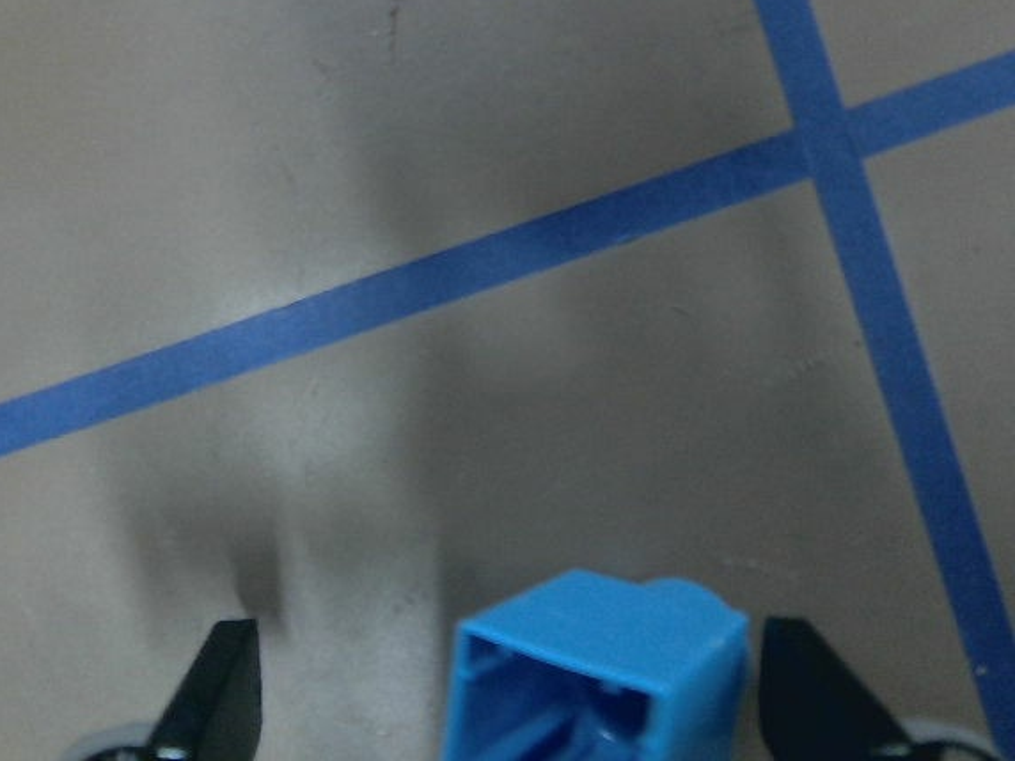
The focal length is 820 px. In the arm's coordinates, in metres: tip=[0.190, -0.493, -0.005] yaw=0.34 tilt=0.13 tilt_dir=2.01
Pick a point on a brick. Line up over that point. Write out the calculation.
Brick: pixel (597, 664)
Where the gripper would land: (515, 633)
Offset right in the image ≈ 0.012 m
Offset up in the image ≈ 0.004 m
Image right, in the arm's axes = (cos(yaw), sin(yaw)) = (cos(0.34), sin(0.34)) = (0.943, 0.333)
Image up, in the arm's axes = (-sin(yaw), cos(yaw)) = (-0.333, 0.943)
Move = offset right × image right + offset up × image up = 0.012 × (0.943, 0.333) + 0.004 × (-0.333, 0.943) = (0.010, 0.008) m
New position = tip + move = (0.190, -0.493) + (0.010, 0.008) = (0.200, -0.485) m
Distance to move = √(0.010² + 0.008²) = 0.013 m
Lined up before the move (within 0.02 m)? 0.013 < 0.02, so yes
